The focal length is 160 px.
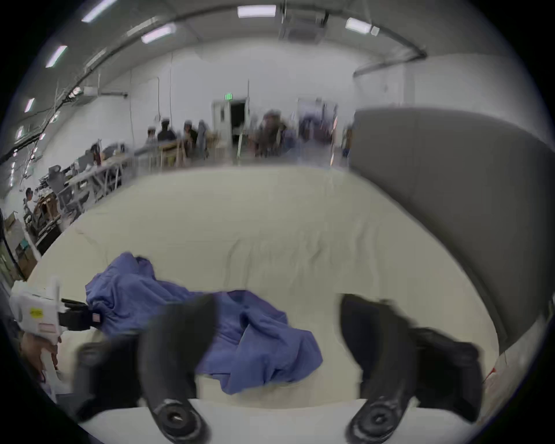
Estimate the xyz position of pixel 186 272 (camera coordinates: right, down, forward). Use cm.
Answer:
(-21.1, 11.8, 33.5)

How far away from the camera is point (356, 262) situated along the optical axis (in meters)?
0.374

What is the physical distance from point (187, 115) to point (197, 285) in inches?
300.38

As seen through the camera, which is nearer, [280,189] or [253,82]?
[280,189]

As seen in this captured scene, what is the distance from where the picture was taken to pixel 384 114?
25.58 inches

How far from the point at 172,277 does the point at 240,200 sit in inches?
16.53

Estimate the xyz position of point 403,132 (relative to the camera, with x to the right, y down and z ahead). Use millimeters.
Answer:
(593, -421, 548)

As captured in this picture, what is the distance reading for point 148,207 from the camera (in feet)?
2.022

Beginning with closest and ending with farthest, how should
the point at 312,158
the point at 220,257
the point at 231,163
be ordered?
1. the point at 220,257
2. the point at 231,163
3. the point at 312,158

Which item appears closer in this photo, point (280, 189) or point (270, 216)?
point (270, 216)

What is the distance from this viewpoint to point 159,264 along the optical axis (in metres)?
0.345

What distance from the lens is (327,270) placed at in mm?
354

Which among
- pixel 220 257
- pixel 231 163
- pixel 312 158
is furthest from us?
pixel 312 158

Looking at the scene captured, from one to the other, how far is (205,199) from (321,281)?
58.5cm

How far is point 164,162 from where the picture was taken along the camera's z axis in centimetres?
351.5

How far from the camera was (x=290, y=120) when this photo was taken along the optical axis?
19.142 ft

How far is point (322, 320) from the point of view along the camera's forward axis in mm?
251

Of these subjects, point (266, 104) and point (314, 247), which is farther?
point (266, 104)

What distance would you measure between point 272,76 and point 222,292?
7.382m

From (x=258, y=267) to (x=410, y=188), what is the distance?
0.715 meters

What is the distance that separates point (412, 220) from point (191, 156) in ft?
15.909

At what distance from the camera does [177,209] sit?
603mm

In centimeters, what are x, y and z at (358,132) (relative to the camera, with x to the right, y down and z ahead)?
(57.8, -64.4, 97.4)
